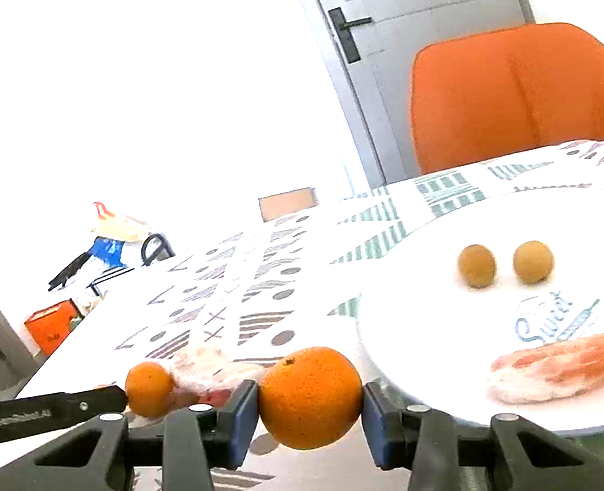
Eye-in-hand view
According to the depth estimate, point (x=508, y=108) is 64.1 centimeters from the camera.
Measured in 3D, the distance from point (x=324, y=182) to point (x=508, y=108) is 110.6 centimeters.
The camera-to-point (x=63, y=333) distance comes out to 214.6 centimeters.
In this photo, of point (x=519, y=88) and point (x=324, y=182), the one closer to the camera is point (x=519, y=88).
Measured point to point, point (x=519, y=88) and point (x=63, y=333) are 249.5 centimeters apart.
